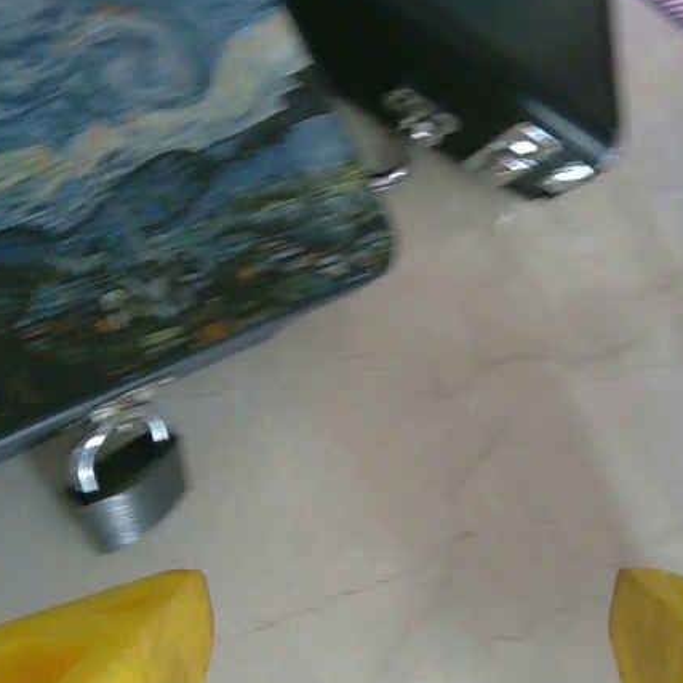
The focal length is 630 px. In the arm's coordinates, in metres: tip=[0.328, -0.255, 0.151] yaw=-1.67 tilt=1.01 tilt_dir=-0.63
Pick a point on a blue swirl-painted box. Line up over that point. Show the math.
Blue swirl-painted box: pixel (135, 189)
Spot straight below the gripper: (137, 605)
Error right in the image: about -0.036 m
Error up in the image: about 0.087 m
Image right, in the arm's axes = (cos(yaw), sin(yaw)) = (cos(-1.67), sin(-1.67)) = (-0.099, -0.995)
Image up, in the arm's axes = (-sin(yaw), cos(yaw)) = (0.995, -0.099)
Move = error right * image right + error up * image up = -0.036 * (-0.099, -0.995) + 0.087 * (0.995, -0.099) = (0.090, 0.027) m
Target = tip + move = (0.328, -0.255) + (0.090, 0.027) = (0.418, -0.228) m
Distance to move = sqrt(0.090^2 + 0.027^2) = 0.094 m
Lined up to begin with (within 0.02 m)? 0.094 >= 0.02, so no
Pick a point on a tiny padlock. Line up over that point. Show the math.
Tiny padlock: pixel (123, 491)
Spot straight below the gripper: (137, 605)
Error right in the image: about -0.017 m
Error up in the image: about 0.028 m
Image right, in the arm's axes = (cos(yaw), sin(yaw)) = (cos(-1.67), sin(-1.67)) = (-0.099, -0.995)
Image up, in the arm's axes = (-sin(yaw), cos(yaw)) = (0.995, -0.099)
Move = error right * image right + error up * image up = -0.017 * (-0.099, -0.995) + 0.028 * (0.995, -0.099) = (0.030, 0.014) m
Target = tip + move = (0.328, -0.255) + (0.030, 0.014) = (0.358, -0.241) m
Distance to move = sqrt(0.030^2 + 0.014^2) = 0.033 m
Lined up to begin with (within 0.02 m)? 0.033 >= 0.02, so no
